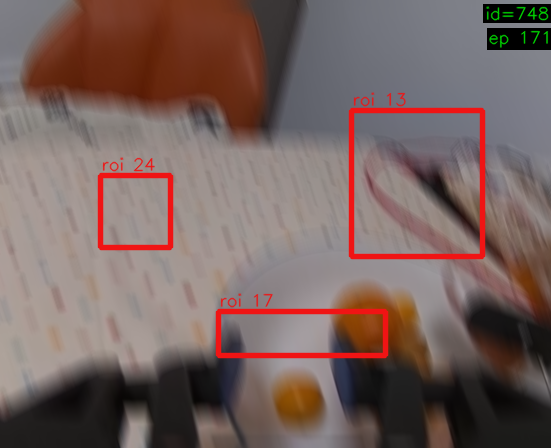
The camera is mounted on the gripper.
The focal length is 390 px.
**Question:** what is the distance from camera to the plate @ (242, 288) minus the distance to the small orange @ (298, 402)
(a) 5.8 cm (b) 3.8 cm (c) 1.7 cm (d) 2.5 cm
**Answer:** (b) 3.8 cm

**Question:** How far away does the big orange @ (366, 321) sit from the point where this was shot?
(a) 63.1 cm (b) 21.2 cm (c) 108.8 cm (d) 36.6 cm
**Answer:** (b) 21.2 cm

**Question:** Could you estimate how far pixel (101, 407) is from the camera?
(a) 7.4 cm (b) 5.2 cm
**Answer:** (a) 7.4 cm

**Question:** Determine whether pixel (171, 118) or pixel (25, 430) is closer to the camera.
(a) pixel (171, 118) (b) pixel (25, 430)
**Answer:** (b) pixel (25, 430)

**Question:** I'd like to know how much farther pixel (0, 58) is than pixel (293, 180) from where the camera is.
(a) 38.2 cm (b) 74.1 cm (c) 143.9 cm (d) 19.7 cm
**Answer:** (b) 74.1 cm

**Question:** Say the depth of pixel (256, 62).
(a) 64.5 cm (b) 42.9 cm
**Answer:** (a) 64.5 cm

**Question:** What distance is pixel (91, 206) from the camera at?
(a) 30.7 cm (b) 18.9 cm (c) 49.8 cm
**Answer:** (a) 30.7 cm

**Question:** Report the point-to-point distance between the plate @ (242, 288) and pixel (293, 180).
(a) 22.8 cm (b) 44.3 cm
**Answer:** (a) 22.8 cm

